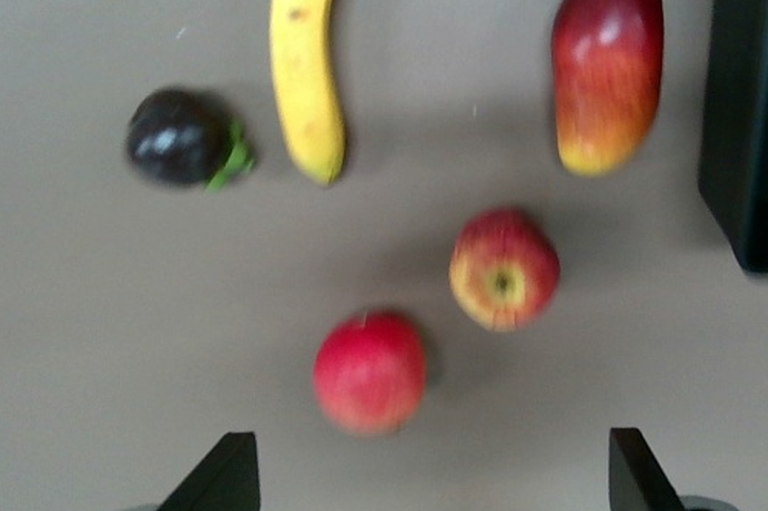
Moving the dark purple fruit near <185, 141> toward the apple near <506, 261>: up or down, as seen in the picture?
down
If the robot picked up the dark purple fruit near <185, 141>, which horizontal direction would it need to carry it to reach the apple near <506, 261>?
right
Does the apple near <506, 261> span less than 0.03 m in width? Write 1 for yes and 0 for no.
0
